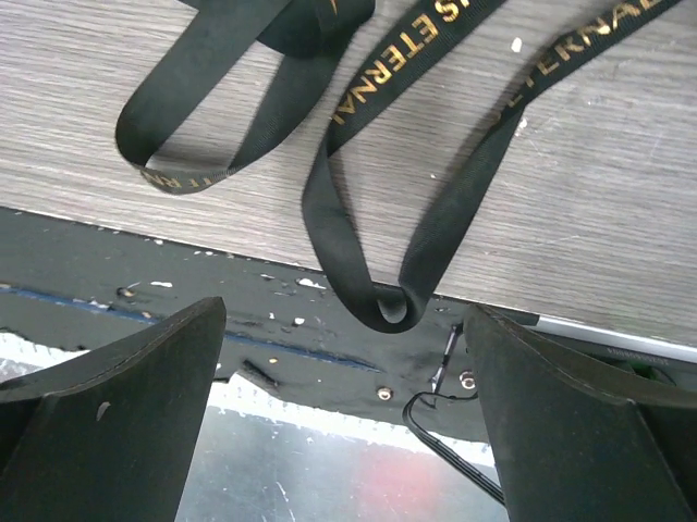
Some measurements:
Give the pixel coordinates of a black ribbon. (381, 59)
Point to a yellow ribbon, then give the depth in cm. I can't see the yellow ribbon here.
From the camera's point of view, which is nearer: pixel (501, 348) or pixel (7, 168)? Pixel (501, 348), it seems.
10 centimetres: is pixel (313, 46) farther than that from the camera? yep
